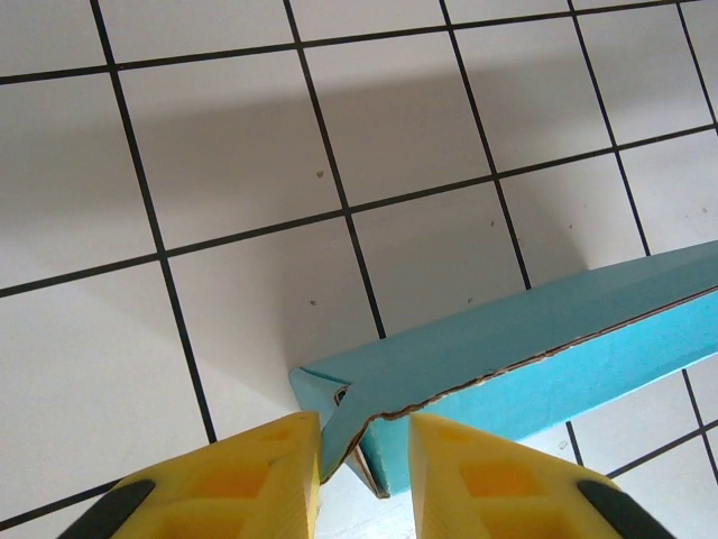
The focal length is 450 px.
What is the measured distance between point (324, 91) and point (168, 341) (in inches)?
6.35

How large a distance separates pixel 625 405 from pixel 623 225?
12.0 centimetres

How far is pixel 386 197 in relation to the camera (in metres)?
0.257

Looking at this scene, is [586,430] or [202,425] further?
[586,430]

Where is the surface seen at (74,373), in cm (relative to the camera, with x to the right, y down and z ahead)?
(-13.3, 4.8, 20.7)

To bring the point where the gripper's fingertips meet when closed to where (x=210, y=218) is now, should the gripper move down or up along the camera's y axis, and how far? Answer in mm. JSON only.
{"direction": "up", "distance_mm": 62}

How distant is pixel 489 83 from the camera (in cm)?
28.4

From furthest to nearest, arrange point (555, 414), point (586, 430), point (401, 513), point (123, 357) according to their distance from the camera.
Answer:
point (586, 430) > point (401, 513) > point (123, 357) > point (555, 414)

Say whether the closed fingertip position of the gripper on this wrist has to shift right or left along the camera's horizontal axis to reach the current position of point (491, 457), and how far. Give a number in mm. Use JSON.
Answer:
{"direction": "right", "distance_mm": 20}

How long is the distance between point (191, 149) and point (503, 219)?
0.610 feet

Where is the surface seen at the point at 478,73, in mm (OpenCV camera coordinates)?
(78, -127, 283)

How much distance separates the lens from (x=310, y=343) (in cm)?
23.7

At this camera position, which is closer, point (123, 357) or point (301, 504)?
point (301, 504)

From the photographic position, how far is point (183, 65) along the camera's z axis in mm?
235

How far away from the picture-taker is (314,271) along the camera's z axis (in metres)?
0.242

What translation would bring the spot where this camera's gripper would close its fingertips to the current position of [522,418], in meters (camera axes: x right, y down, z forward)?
(0.045, 0.007, 0.030)

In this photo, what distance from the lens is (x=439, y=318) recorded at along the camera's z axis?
258 mm

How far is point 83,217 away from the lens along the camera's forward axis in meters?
0.215

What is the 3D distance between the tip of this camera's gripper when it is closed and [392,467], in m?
0.023

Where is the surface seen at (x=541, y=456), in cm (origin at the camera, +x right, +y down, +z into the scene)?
(2.9, 2.9, 7.0)

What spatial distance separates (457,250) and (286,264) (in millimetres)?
102

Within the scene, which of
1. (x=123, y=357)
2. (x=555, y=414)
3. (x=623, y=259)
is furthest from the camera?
(x=623, y=259)

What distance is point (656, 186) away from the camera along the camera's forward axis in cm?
31.1

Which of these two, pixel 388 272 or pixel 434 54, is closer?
pixel 388 272

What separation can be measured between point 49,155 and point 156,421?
0.458ft

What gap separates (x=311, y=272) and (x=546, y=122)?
18.7cm

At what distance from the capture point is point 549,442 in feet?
0.876
